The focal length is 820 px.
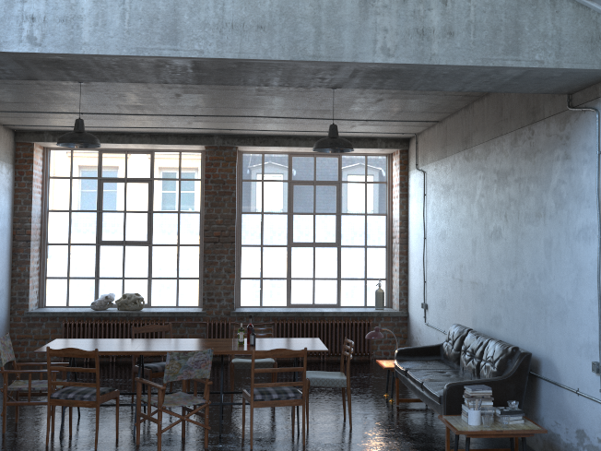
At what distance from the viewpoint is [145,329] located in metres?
10.5

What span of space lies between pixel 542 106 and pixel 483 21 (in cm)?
218

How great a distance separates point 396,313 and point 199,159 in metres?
4.54

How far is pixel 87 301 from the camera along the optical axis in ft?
48.8

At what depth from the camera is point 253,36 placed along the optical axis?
6017mm

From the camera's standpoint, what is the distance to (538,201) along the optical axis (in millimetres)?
8145

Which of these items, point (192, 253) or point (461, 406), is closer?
point (461, 406)

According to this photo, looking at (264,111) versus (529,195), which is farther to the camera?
(264,111)

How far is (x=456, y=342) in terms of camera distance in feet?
32.1

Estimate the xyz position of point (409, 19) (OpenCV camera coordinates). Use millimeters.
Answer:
(828, -1557, 6106)

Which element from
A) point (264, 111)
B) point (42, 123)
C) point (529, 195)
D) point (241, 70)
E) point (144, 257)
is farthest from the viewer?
point (144, 257)

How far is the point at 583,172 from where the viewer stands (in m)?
7.07

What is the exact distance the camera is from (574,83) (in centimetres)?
679

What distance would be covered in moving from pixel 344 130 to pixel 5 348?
6551 mm

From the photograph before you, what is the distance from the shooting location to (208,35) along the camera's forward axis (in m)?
5.99

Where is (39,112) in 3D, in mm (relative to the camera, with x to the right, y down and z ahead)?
(-3784, -1632, 11867)

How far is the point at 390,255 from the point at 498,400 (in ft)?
24.1

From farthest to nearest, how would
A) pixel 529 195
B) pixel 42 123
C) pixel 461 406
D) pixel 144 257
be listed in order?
pixel 144 257
pixel 42 123
pixel 529 195
pixel 461 406

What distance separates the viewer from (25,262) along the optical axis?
14.0 meters

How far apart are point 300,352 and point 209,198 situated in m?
6.35

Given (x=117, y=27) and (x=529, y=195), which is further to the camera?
(x=529, y=195)

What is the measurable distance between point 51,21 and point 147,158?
9.14 meters

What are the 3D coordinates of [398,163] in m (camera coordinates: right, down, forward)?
(1.77, -1.11, 14.62)
